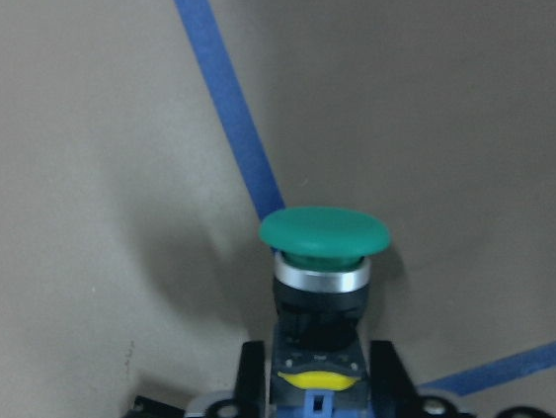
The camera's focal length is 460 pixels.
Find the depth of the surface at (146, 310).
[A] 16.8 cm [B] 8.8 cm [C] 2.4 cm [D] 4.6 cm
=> [A]
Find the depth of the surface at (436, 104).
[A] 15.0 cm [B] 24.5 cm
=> [A]
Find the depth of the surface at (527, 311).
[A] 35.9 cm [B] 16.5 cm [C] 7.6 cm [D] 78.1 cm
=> [B]
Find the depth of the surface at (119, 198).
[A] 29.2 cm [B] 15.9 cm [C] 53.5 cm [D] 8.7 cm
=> [B]
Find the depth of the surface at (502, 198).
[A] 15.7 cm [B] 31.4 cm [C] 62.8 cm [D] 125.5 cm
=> [A]
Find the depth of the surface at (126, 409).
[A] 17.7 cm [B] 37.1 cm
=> [A]
